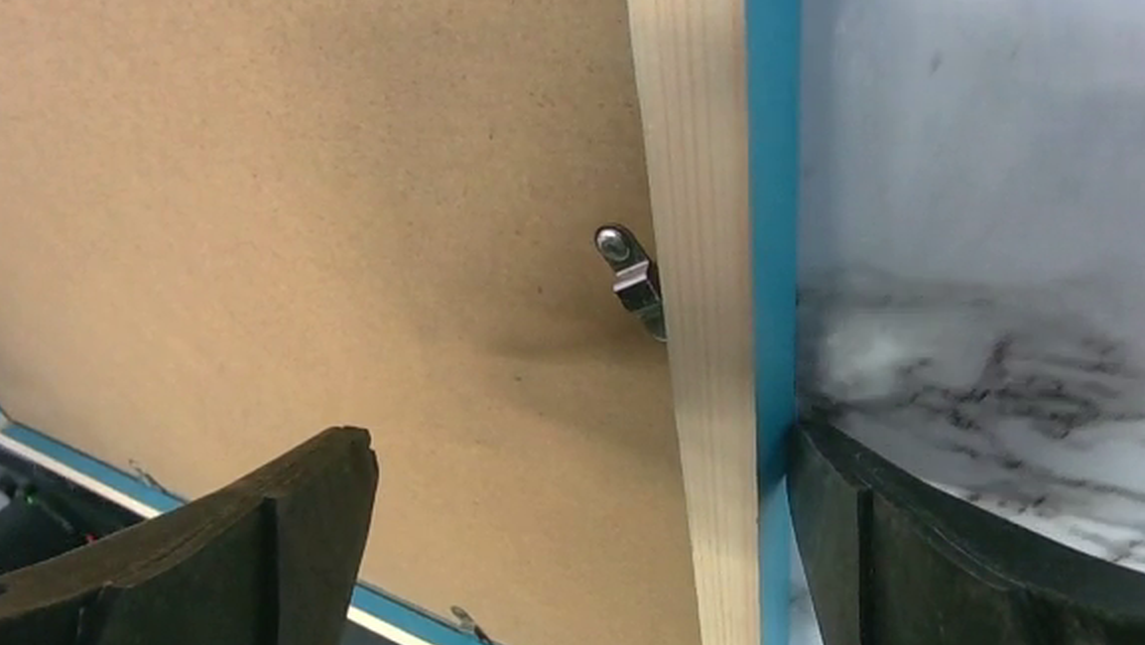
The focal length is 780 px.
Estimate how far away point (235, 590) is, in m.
0.09
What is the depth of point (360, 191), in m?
0.17
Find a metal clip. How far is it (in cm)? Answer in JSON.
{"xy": [637, 288], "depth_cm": 14.1}
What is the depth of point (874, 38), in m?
0.10
